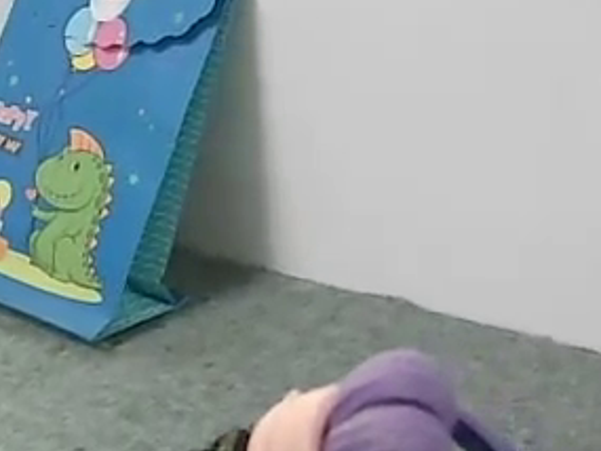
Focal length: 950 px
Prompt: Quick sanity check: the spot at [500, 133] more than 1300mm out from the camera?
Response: No.

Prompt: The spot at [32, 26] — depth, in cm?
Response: 68.5cm.

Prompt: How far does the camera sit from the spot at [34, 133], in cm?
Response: 67.2cm.

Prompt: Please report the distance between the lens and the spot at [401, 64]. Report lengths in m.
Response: 0.591m.

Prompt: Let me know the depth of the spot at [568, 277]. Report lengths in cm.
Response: 57.1cm.

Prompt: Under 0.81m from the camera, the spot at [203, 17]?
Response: Yes.

